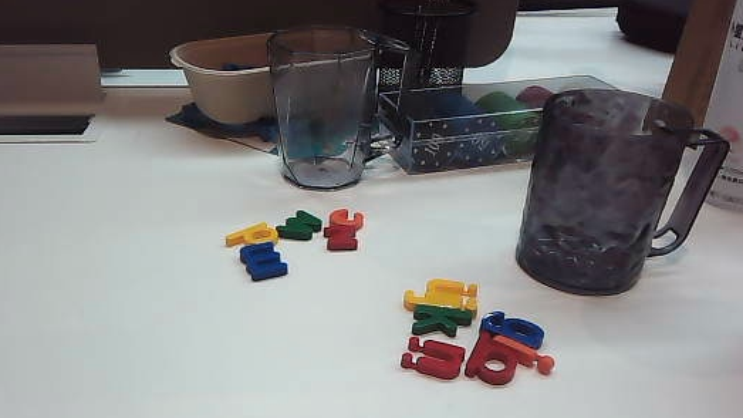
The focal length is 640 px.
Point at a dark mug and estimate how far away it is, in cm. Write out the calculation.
Location: (603, 191)
Endpoints: (602, 295), (643, 94)
Apparent size = √((643 − 602)² + (295 − 94)²) = 205 px
Physical size ≈ 11.9 cm
Depth = focal length × physical size ÷ apparent size = 640 × 11.9 ÷ 205 = 37.2 cm
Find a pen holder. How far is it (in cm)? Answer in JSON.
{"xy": [425, 34], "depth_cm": 57.8}
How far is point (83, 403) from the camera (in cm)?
30.1
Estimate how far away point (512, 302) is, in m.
0.372
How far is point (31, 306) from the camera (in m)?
0.362
